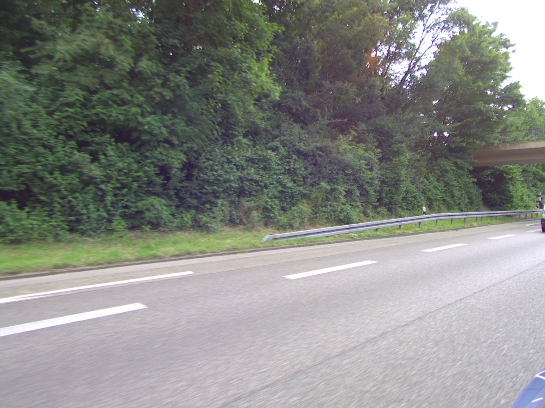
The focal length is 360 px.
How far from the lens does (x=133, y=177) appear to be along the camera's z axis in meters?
10.6

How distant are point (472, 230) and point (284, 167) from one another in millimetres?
10452

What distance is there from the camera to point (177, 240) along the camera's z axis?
33.1 ft

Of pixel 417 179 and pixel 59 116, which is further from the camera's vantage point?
pixel 417 179

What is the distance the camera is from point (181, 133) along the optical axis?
11.8 m

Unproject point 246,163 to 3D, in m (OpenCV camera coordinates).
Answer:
(-1.07, -1.62, 14.68)

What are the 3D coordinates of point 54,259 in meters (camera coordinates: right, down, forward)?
(-4.50, 1.10, 7.26)

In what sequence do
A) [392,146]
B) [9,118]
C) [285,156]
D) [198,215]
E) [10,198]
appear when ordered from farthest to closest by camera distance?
[392,146]
[285,156]
[198,215]
[10,198]
[9,118]

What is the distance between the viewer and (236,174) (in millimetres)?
13437

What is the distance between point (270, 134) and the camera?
1744cm

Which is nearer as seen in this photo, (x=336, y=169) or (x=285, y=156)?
(x=285, y=156)

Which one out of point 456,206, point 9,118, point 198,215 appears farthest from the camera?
point 456,206

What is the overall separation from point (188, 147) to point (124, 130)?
2398 mm

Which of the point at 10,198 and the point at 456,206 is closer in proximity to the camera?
the point at 10,198

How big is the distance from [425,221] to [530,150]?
1920 centimetres

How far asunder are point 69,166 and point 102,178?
35.1 inches

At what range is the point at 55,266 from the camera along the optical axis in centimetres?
698

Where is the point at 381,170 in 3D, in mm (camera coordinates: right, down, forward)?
(6523, -1963, 21811)

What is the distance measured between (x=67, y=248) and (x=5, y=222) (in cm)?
166

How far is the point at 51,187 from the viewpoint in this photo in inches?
367

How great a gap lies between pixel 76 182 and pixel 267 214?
7.19 meters

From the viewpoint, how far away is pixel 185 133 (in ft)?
38.3

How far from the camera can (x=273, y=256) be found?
30.9ft
